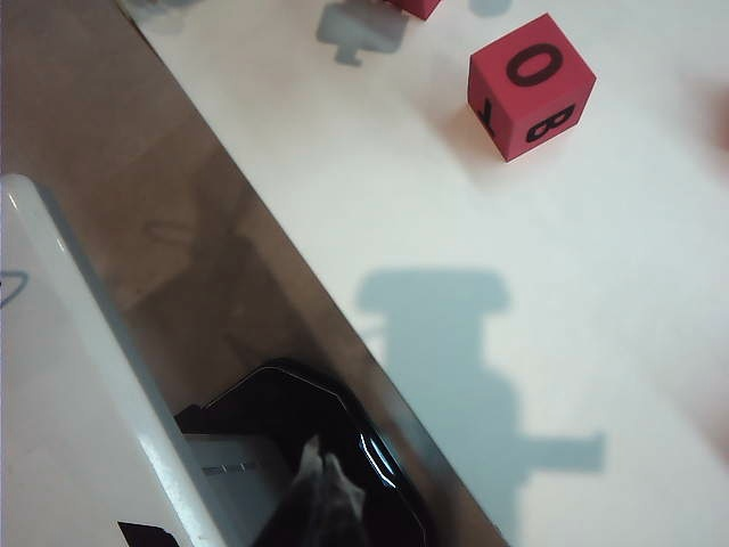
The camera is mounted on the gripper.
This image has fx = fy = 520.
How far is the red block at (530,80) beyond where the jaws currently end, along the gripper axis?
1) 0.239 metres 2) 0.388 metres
1) 0.239 metres
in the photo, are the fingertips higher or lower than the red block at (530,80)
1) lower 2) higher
1) lower
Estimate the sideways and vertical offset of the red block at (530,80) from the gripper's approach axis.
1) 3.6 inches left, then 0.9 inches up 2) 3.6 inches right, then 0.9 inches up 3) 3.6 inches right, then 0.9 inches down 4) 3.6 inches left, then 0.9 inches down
2) 3.6 inches right, then 0.9 inches up
